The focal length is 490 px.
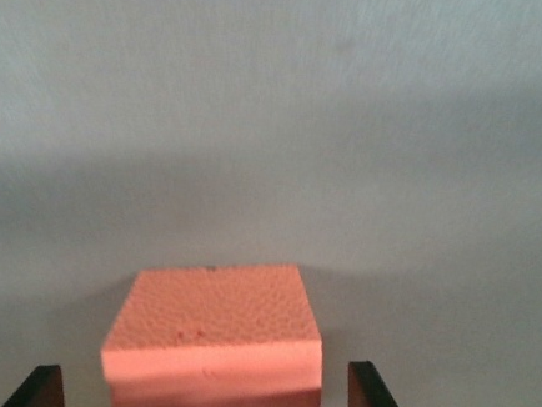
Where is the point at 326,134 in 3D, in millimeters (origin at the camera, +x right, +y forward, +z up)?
(20, 176, 25)

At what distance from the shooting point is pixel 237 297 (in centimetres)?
15.5

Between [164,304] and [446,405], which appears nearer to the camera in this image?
[164,304]

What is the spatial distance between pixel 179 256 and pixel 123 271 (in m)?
0.023

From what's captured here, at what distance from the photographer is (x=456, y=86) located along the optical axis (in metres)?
0.176

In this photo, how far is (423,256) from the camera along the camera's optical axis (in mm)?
189

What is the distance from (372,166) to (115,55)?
0.101 m

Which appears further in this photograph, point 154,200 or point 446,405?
point 446,405

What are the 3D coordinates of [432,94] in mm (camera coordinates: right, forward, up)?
(58, 176, 39)

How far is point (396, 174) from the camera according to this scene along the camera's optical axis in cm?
18.1

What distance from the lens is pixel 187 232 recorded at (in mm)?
180

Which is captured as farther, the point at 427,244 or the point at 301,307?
the point at 427,244

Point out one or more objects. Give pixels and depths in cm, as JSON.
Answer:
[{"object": "orange block", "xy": [212, 378], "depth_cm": 12.5}]

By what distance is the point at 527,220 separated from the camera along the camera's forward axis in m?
0.189

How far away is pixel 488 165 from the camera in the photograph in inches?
7.21

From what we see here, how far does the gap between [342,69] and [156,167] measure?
0.076 meters

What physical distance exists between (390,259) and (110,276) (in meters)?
0.107

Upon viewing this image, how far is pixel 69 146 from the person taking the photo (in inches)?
6.74
